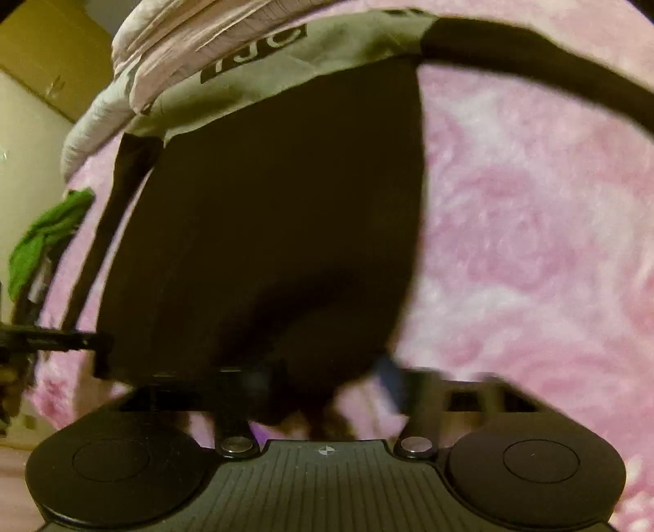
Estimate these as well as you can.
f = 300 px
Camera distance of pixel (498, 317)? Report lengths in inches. approximately 5.0 in
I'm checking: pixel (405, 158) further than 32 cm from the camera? nope
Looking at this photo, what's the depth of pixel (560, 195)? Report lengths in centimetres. approximately 12.8 cm
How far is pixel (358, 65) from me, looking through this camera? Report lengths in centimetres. approximately 23.6 cm
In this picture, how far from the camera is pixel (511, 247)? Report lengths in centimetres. approximately 13.4 cm
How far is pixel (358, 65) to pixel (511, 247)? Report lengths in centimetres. approximately 22.2 cm
